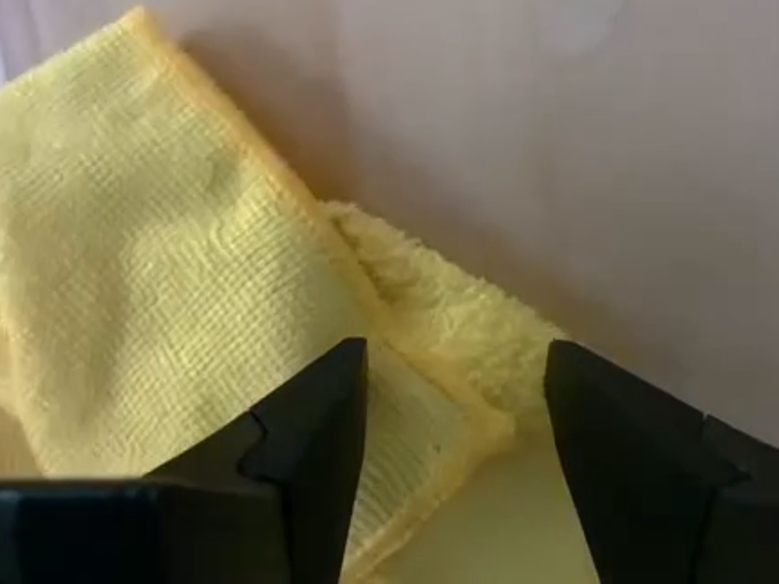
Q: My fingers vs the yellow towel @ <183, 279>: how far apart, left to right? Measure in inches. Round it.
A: 2 in to the left, roughly.
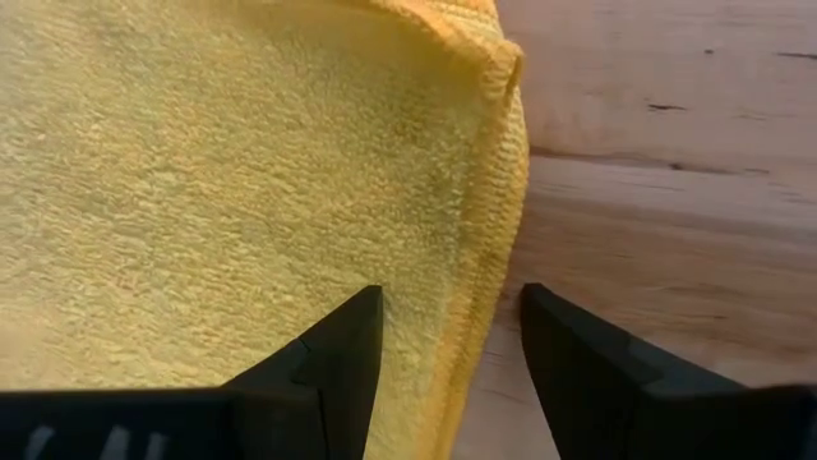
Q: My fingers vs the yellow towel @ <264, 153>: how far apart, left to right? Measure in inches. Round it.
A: 2 in to the left, roughly.
